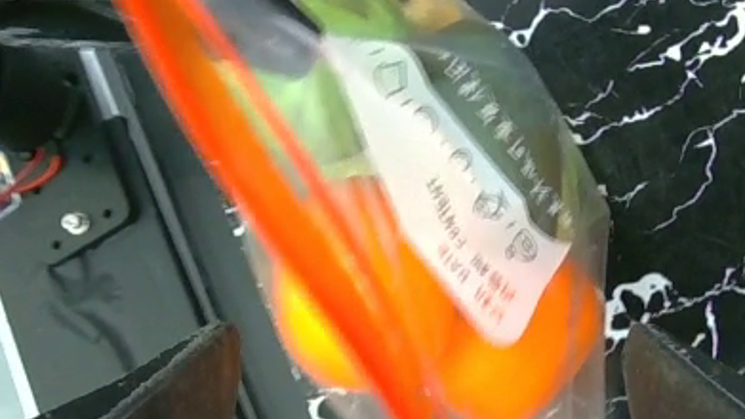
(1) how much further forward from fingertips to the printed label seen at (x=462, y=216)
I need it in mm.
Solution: 62 mm
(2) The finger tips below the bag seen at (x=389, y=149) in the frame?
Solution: yes
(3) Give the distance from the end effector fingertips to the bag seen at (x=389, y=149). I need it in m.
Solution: 0.066 m
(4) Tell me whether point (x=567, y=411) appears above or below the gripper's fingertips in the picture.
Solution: below
